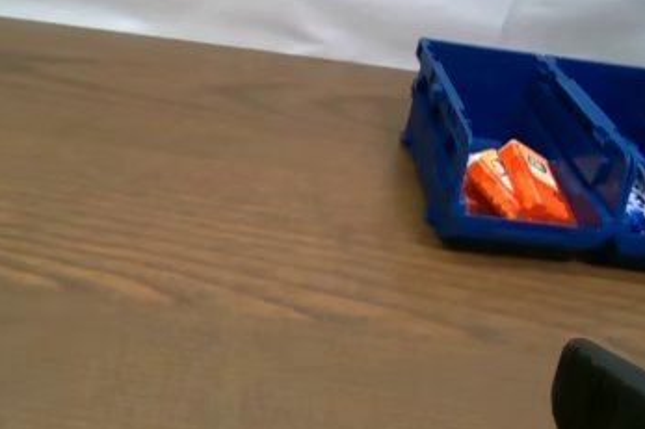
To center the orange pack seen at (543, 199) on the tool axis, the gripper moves 0.17 metres right and 0.12 metres down.
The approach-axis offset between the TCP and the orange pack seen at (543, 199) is 0.26 metres.
